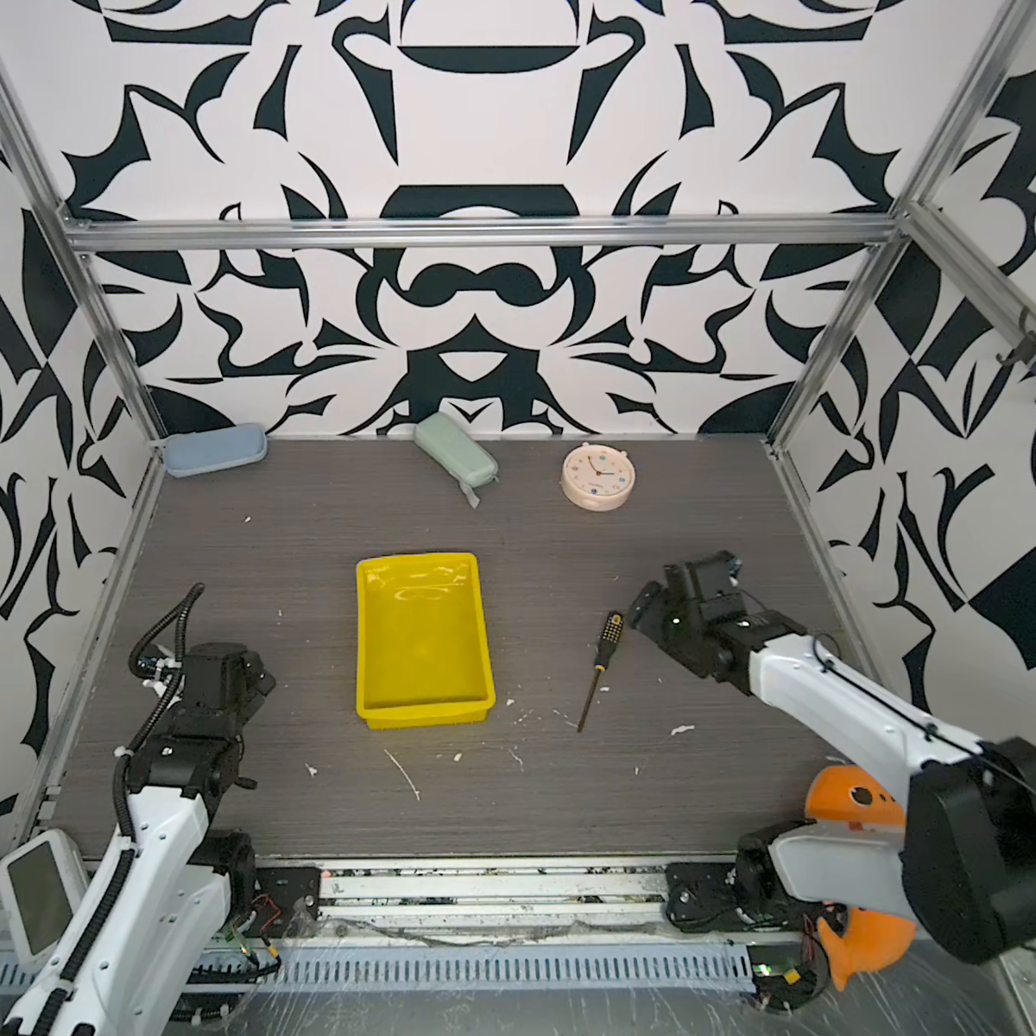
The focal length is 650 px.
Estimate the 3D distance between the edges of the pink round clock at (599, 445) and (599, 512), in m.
0.134
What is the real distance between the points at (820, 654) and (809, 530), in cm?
66.1
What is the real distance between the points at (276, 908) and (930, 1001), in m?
0.708
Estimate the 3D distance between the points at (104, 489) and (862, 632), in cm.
125.5
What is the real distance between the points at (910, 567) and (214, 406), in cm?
116.9
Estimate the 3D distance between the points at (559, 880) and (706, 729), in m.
0.286
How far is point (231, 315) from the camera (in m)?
1.078
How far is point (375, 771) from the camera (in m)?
0.854
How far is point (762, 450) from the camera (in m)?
1.242
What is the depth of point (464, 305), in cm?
107.3
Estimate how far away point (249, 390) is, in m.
1.197
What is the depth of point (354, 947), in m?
0.725
